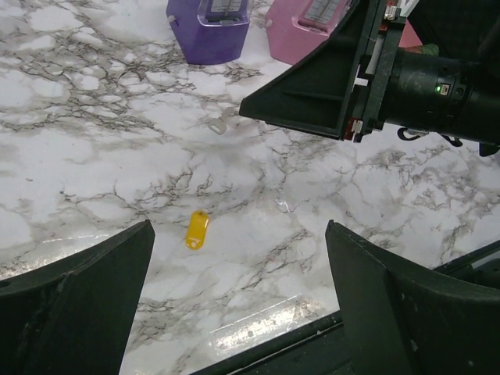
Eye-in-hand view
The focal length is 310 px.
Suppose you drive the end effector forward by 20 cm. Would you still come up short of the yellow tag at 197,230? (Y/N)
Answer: N
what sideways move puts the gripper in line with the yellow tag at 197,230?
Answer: 6.0 cm left, more or less.
